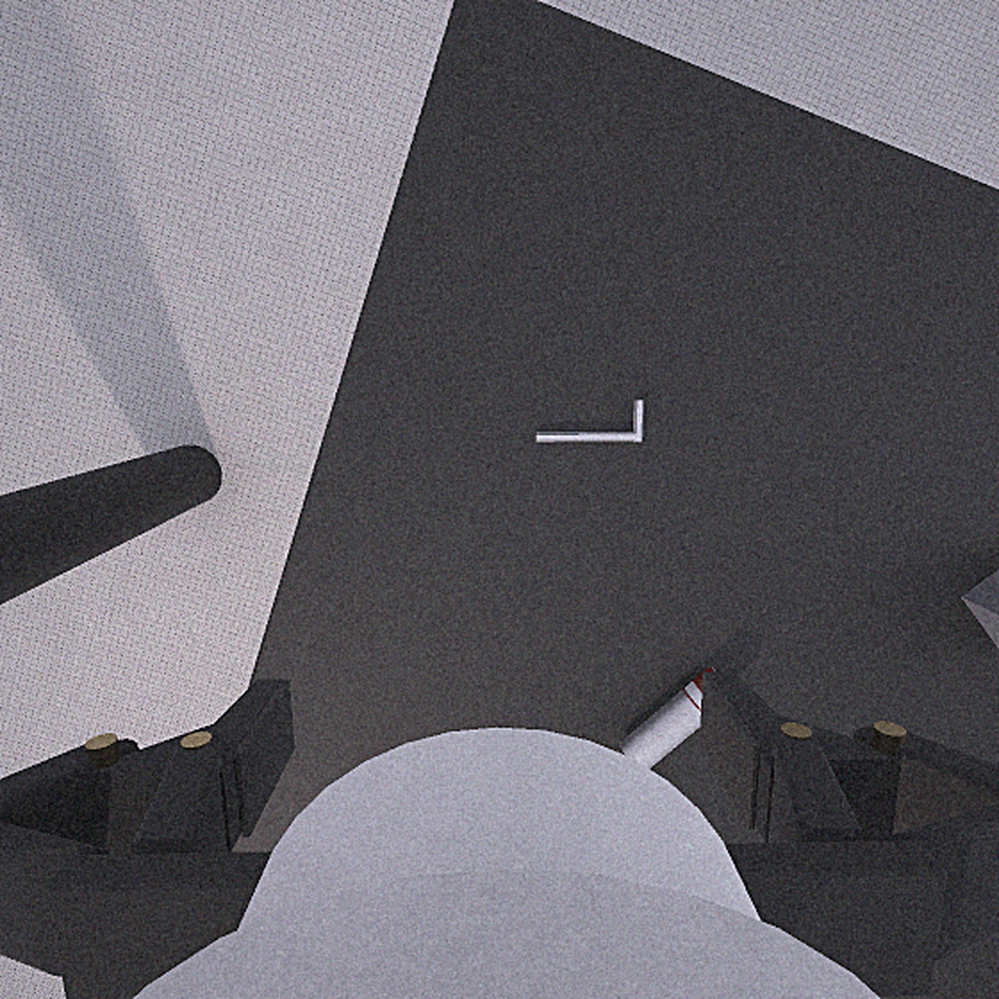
gripper axis vs the hex key: inside 28 mm? No.
Give the straight-line distance between the battery and the tool tip. Use millimeters. 274 mm.
Could you work out the full three-part move from my fingertips to point 430,719, in millimeters? Left 37 mm, down 137 mm, forward 236 mm.
What is the Euclidean distance from the gripper fingertips to point 361,352, in millimeters? 257 mm.
